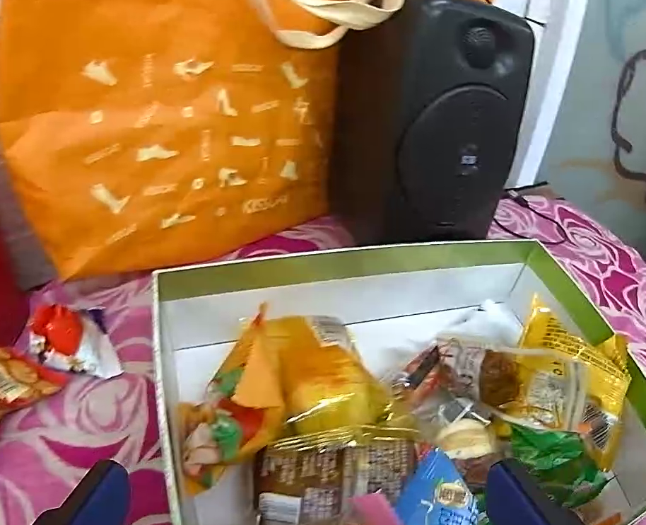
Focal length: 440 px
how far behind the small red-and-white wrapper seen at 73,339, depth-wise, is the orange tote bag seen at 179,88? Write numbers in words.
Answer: four centimetres
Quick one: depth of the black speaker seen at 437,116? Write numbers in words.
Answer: twenty-eight centimetres
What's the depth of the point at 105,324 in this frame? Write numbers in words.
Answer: twenty-eight centimetres
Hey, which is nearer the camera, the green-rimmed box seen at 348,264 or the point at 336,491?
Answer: the point at 336,491
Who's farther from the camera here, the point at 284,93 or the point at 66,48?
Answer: the point at 284,93
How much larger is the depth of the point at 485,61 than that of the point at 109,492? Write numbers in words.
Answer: nineteen centimetres
